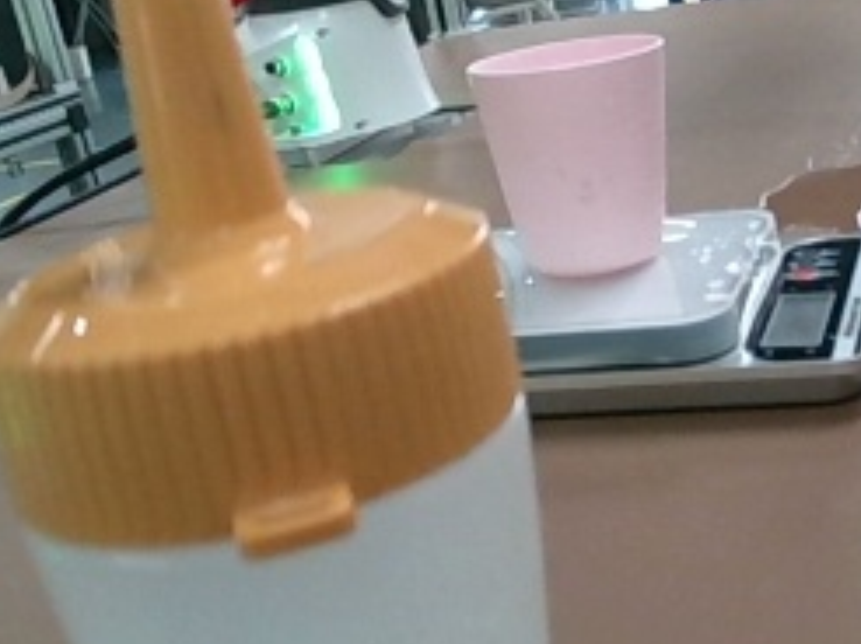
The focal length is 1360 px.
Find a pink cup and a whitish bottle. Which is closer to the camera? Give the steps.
Pink cup: at (579, 106), depth ≈ 49.6 cm
Whitish bottle: at (257, 414), depth ≈ 11.4 cm
Compare the depths: 11.4 < 49.6
Closer to the camera: whitish bottle
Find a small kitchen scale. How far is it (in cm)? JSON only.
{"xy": [733, 316], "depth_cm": 48.2}
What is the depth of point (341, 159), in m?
1.06
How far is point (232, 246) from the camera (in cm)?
12.4
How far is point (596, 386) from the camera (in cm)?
48.2
